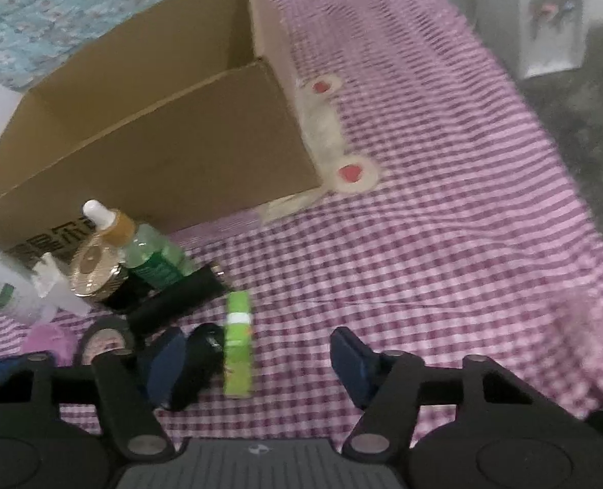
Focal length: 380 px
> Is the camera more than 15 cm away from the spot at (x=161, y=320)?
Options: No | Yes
Yes
